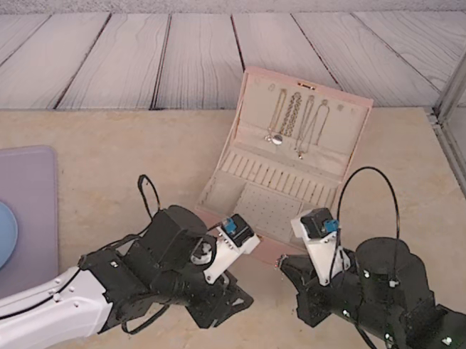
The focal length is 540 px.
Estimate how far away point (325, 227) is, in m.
0.661
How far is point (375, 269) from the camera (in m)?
0.578
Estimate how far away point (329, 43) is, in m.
1.139
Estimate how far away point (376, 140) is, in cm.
118.7
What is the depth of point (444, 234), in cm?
102.7
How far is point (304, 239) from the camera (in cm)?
68.2
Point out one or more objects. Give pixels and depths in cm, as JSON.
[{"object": "thin silver necklace", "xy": [325, 109], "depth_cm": 96.1}, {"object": "purple mat", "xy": [32, 193], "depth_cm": 107.7}, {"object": "chunky silver chain necklace", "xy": [289, 123], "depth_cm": 100.9}]
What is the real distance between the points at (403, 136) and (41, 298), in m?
0.950
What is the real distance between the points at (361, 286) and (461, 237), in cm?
54.0
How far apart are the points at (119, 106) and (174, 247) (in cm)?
67.1
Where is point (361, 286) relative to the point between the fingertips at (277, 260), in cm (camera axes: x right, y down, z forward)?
6.1, -0.4, -16.5
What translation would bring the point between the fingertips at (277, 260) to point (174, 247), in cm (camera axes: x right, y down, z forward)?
-15.2, -4.4, -13.9
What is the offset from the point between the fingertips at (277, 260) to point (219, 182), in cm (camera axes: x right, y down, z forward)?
-5.6, -9.9, 25.2
